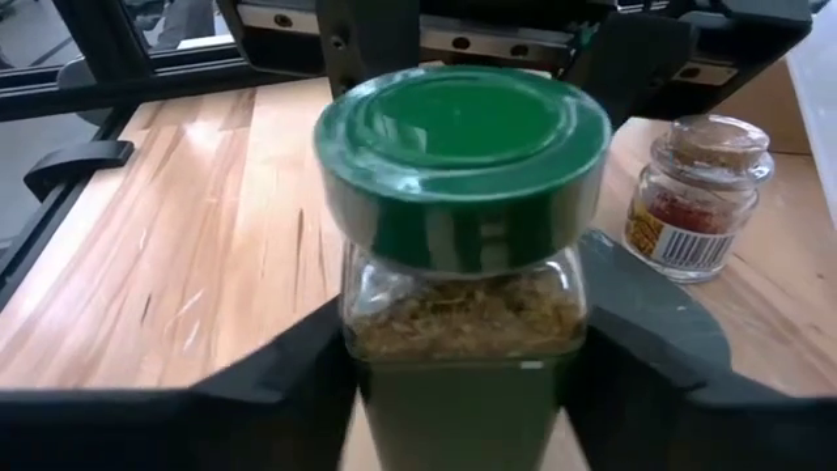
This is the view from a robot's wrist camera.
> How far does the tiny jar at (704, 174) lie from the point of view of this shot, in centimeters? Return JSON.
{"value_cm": 15.5}
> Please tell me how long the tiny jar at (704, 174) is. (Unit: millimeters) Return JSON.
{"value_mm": 65}
